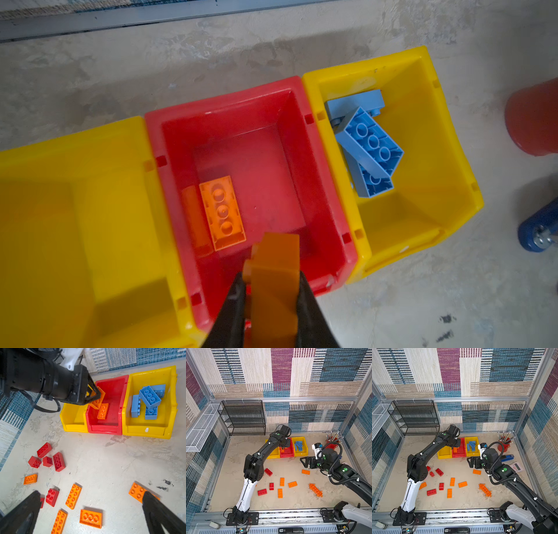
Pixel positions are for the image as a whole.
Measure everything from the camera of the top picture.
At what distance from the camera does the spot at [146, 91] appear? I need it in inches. Approximately 8.5 inches
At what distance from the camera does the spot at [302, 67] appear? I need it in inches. Approximately 9.5 inches
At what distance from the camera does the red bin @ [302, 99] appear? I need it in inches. Approximately 6.0 inches
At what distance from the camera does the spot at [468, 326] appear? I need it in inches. Approximately 9.2 inches
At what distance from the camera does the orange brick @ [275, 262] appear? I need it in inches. Approximately 3.1 inches
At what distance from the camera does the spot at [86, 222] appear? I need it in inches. Approximately 7.6 inches
